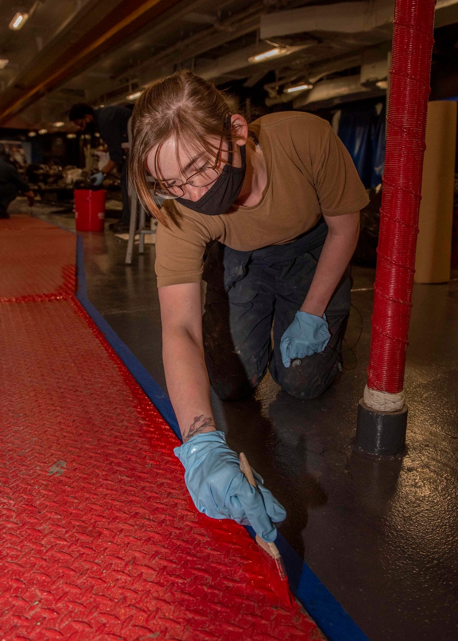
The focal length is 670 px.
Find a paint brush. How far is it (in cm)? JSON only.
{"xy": [269, 546], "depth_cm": 93.0}
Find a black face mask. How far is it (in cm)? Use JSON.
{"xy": [221, 188], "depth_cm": 113.5}
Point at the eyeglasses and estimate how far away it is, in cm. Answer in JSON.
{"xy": [192, 180], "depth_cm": 111.1}
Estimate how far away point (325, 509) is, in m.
1.152
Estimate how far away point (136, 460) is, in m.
1.232
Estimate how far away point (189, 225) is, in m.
1.275
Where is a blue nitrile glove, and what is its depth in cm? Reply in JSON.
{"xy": [227, 485], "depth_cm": 92.7}
